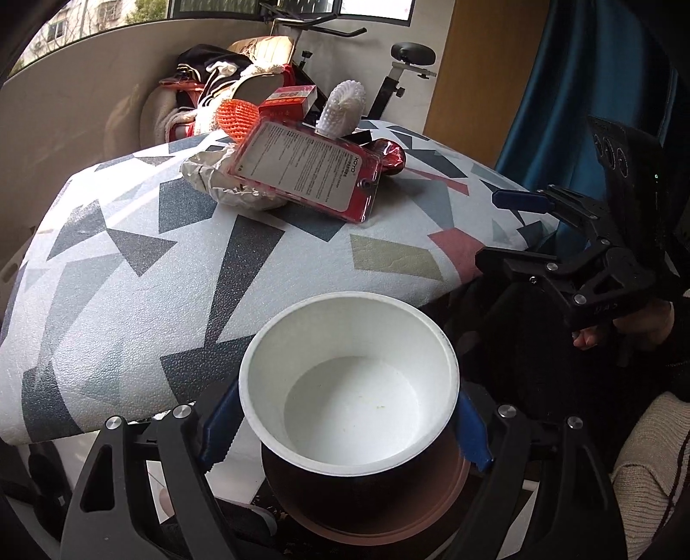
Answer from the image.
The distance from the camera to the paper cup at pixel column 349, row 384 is 125 mm.
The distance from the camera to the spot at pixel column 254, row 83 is 710 mm.
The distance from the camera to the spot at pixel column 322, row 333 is 131 mm.
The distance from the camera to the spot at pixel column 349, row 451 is 98 mm.
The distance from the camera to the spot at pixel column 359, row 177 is 287 mm.
